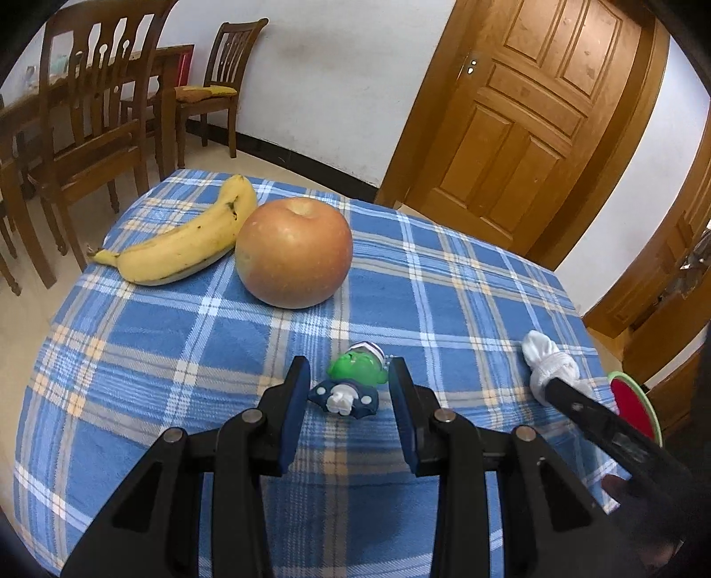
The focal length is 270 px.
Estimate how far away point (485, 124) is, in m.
1.067
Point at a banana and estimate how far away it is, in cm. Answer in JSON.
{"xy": [176, 254], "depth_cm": 14.1}
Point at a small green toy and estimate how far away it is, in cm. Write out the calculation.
Location: (359, 370)
Endpoints: (331, 363), (378, 398)
Span in pixels = √((378 − 331)² + (398 − 363)²) = 59 px
Physical span ≈ 2.6 cm
Distance from the camera = focal length × physical span ÷ span in pixels = 270 × 2.6 ÷ 59 = 11.9 cm
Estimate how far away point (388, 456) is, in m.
0.127
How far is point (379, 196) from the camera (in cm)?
135.2
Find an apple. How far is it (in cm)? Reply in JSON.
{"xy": [294, 245], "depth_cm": 13.4}
